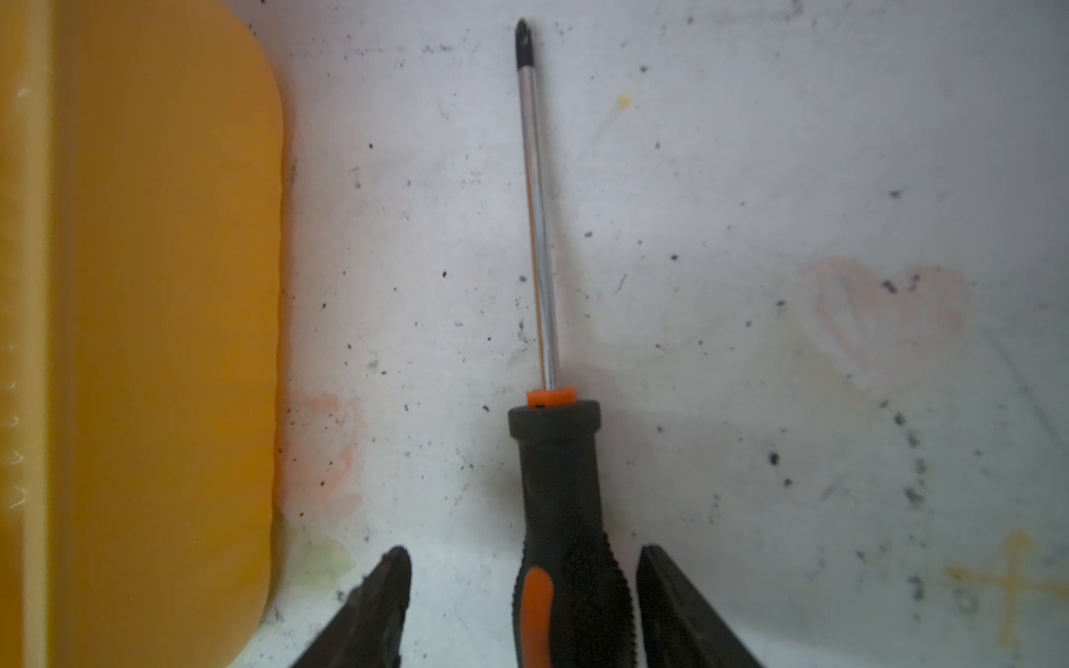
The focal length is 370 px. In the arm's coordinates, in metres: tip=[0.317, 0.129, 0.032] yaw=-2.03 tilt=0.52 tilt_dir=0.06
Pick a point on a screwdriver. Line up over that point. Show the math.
Screwdriver: pixel (573, 622)
Spot straight below the gripper: (521, 561)
Error right in the image ≈ 0.014 m
Error up in the image ≈ -0.008 m
Image right, in the arm's axes = (cos(yaw), sin(yaw)) = (cos(-2.03), sin(-2.03)) = (-0.443, -0.896)
Image up, in the arm's axes = (-sin(yaw), cos(yaw)) = (0.896, -0.443)
Move = error right × image right + error up × image up = 0.014 × (-0.443, -0.896) + (-0.008) × (0.896, -0.443) = (-0.013, -0.009) m
New position = tip + move = (0.317, 0.129) + (-0.013, -0.009) = (0.304, 0.120) m
Length of the move = √((-0.013)² + (-0.009)²) = 0.016 m
Lined up to begin with (within 0.02 m)? 0.016 < 0.02, so yes
